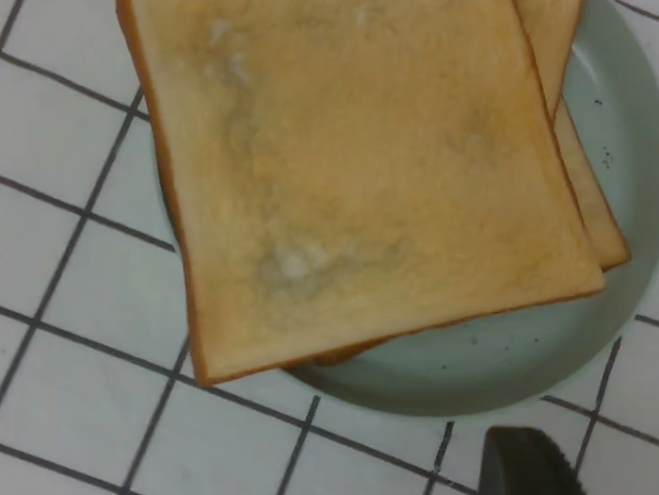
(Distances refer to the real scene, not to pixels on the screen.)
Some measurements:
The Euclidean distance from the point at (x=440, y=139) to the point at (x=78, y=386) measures 136 mm.
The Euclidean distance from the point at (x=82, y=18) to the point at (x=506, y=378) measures 192 mm.
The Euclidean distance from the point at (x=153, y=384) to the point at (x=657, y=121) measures 207 mm.
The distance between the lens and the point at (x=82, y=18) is 294 mm.
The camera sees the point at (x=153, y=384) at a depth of 273 mm.
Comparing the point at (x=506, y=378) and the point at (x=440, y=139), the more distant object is the point at (x=506, y=378).
